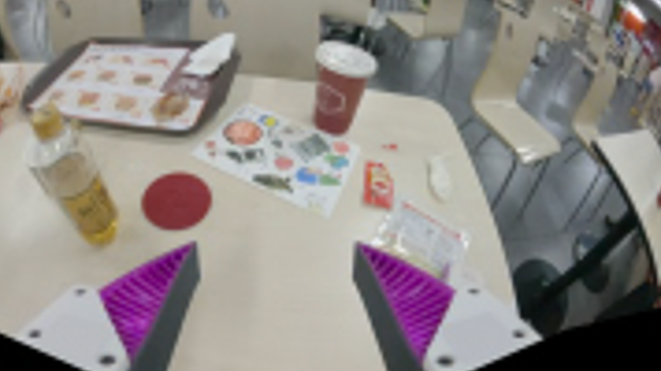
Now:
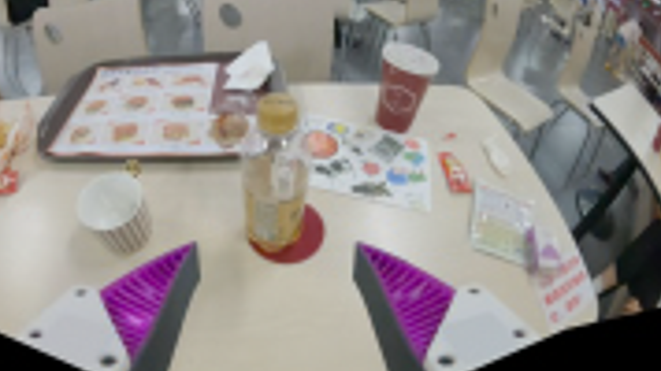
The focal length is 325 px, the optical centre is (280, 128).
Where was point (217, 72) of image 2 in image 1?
[183, 57]
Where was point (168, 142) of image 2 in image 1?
[117, 112]
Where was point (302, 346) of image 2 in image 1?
hidden
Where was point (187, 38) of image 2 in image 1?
hidden
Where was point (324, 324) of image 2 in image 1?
hidden
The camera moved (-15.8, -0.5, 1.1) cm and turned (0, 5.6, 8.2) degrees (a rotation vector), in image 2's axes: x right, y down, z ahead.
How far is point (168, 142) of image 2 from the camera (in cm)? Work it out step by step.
Match in image 1: (117, 112)
Lens distortion: too large to triangulate
Depth ≈ 45.6 cm
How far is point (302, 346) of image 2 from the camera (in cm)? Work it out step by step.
Match in image 1: hidden, so can't triangulate
Depth ≈ 25.2 cm
